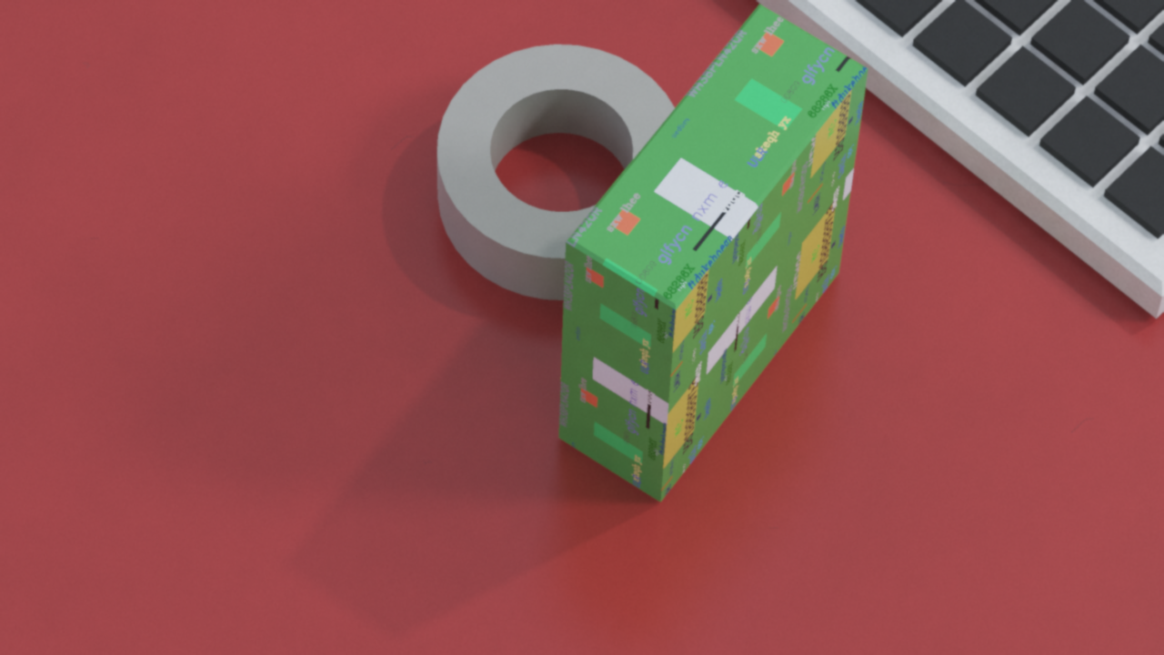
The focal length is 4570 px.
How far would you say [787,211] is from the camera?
0.957 m

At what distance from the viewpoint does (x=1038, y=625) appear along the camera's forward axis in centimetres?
98.7

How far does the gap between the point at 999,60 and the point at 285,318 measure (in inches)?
6.80

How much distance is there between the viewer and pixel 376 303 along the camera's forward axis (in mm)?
1022

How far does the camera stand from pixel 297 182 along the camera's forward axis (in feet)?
3.399

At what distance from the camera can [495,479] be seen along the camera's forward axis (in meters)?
1.001

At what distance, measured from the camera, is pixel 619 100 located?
1026 millimetres

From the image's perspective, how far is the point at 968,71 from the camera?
3.393 ft

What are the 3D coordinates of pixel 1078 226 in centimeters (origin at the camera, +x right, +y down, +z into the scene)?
(11.1, -2.3, 102.0)

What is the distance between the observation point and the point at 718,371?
98.0cm

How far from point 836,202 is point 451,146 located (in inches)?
3.55

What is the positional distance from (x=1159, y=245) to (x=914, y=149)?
0.063 m

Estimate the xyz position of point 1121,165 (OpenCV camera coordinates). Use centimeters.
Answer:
(12.1, -3.6, 102.7)

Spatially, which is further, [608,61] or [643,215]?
[608,61]

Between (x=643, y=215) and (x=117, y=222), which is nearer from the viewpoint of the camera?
(x=643, y=215)

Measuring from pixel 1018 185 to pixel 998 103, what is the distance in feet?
0.064
